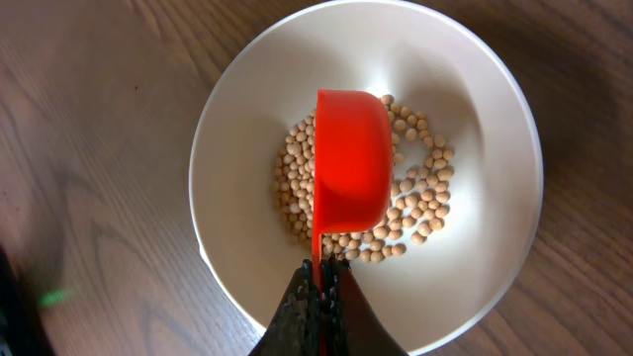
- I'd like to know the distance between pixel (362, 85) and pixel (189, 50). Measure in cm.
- 20.0 cm
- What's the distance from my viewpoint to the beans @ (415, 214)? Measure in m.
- 0.189 m
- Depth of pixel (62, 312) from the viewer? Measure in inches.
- 14.7 in
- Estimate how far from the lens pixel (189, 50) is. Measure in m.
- 0.312 m
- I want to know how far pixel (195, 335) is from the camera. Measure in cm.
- 30.0 cm
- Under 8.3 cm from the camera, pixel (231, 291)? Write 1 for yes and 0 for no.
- 0
